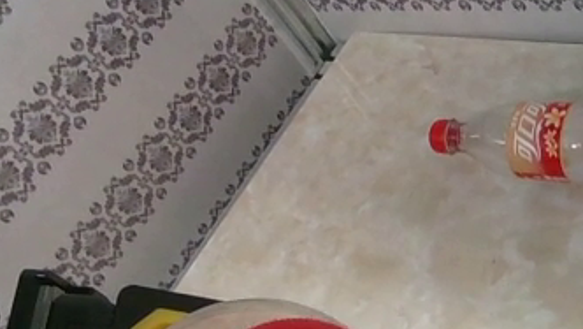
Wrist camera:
* **the red label @ column 534, row 138 width (real) (cm):** 4
